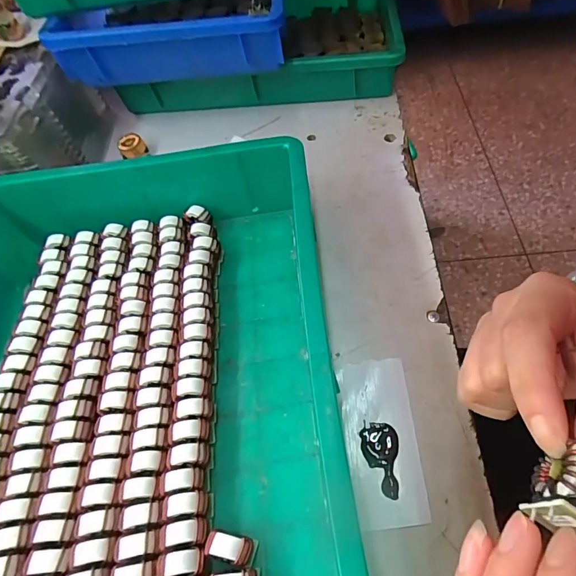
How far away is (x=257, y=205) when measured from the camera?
425 millimetres

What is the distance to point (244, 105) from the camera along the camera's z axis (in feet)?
1.786

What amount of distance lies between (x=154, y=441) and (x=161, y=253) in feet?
0.542

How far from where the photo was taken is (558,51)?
6.193 feet

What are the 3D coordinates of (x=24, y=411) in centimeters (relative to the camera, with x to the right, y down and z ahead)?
(-18.0, 8.6, 32.3)

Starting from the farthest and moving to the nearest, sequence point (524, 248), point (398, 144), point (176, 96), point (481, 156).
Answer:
point (481, 156) > point (524, 248) > point (176, 96) > point (398, 144)

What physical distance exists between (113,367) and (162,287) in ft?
0.238

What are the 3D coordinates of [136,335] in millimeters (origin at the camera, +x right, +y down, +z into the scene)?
(-114, 37, 346)

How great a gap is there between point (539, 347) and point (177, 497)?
0.232 meters

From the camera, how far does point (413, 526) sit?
0.258m

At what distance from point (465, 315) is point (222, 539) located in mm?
1014

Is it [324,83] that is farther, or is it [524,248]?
[524,248]

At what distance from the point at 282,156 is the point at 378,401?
0.230 metres

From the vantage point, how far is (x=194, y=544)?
0.842 ft

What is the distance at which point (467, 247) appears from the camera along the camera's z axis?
1.235m

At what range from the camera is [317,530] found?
26.7 cm

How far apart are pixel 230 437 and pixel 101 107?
0.477m

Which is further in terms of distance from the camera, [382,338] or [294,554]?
[382,338]

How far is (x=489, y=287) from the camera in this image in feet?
3.756

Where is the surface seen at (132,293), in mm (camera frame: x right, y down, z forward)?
(-125, 4, 369)

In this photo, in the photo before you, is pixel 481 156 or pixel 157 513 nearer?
pixel 157 513

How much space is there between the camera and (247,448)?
0.994ft

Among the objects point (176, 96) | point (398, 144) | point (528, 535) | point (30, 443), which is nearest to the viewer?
point (528, 535)
